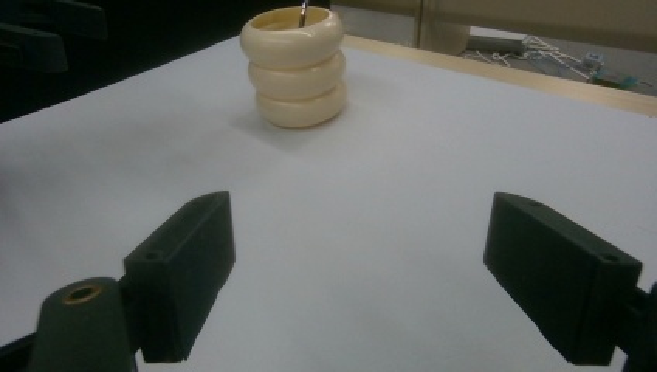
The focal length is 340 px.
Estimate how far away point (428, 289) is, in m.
0.209
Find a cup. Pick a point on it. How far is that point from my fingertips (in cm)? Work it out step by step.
Where the fingertips would meet: pixel (354, 205), depth ≈ 11.2 cm
Cup: pixel (295, 56), depth ≈ 30.4 cm
Ahead = object depth − fingertip depth = 30.4 − 11.2 = 19.2 cm
Right of the fingertips ≈ -3.8 cm
Down from the fingertips ≈ -12.3 cm
Distance = √(ahead² + right² + down²) = √(19.2² + (-3.8)² + (-12.3)²) = 23.1 cm
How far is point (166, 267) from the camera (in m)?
0.064
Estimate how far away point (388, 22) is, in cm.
198.1
